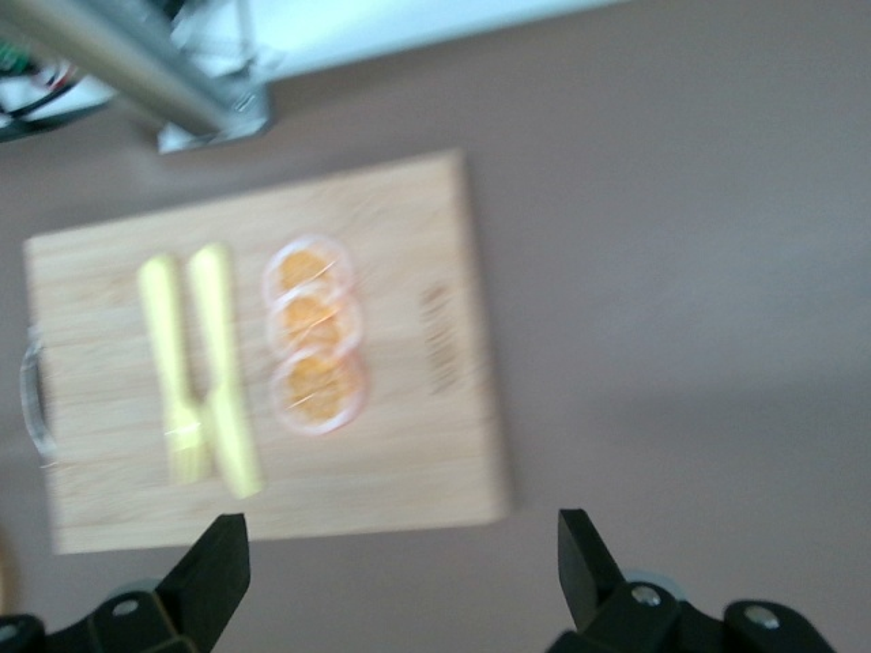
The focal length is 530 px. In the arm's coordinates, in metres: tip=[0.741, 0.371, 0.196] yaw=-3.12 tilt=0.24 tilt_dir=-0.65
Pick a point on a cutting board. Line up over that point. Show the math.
Cutting board: pixel (415, 463)
Going straight down, the gripper lands at: (473, 430)
Gap right in the picture ≈ -0.037 m
Gap up in the picture ≈ -0.022 m
Picture right, in the arm's axes = (cos(yaw), sin(yaw)) = (cos(-3.12), sin(-3.12)) = (-1.000, -0.022)
Picture up, in the arm's axes = (-sin(yaw), cos(yaw)) = (0.022, -1.000)
Move = gap right × picture right + gap up × picture up = -0.037 × (-1.000, -0.022) + (-0.022) × (0.022, -1.000) = (0.037, 0.023) m
Goal = tip + move = (0.741, 0.371) + (0.037, 0.023) = (0.778, 0.394) m
Length of the move = √(0.037² + 0.023²) = 0.044 m
Lined up already (within 0.02 m)? 0.044 ≥ 0.02, so no
